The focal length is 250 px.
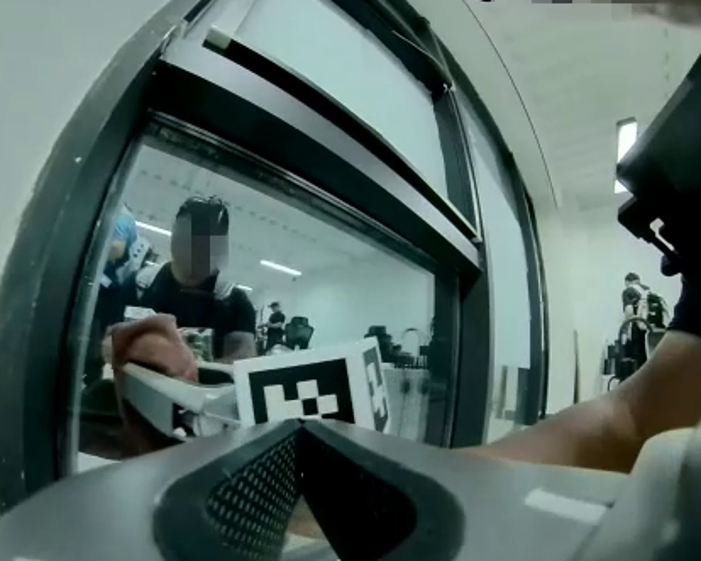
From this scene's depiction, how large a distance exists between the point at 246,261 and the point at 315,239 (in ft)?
0.500

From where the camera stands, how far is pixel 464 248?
72.8 centimetres

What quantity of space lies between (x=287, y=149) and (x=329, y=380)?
36.8cm

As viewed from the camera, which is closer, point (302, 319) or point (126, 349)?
point (126, 349)

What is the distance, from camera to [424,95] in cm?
99.6

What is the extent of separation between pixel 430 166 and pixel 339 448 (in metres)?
0.938

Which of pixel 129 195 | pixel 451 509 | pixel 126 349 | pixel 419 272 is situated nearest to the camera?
pixel 451 509

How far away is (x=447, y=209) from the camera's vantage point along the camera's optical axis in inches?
26.01

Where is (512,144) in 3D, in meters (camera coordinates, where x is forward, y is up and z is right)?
(2.334, 1.374, 1.681)

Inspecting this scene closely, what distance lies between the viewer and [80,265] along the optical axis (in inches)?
7.28

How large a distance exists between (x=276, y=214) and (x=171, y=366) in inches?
13.22

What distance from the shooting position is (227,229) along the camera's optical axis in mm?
376

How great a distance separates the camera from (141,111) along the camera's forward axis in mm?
227

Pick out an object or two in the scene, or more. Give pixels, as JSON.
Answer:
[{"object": "glass", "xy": [285, 266]}]

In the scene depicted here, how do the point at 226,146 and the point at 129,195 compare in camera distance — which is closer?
the point at 129,195

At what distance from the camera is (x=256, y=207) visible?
0.413 metres

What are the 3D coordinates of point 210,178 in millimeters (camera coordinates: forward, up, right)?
(358, 169, -218)

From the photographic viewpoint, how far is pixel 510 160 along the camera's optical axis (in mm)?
2420
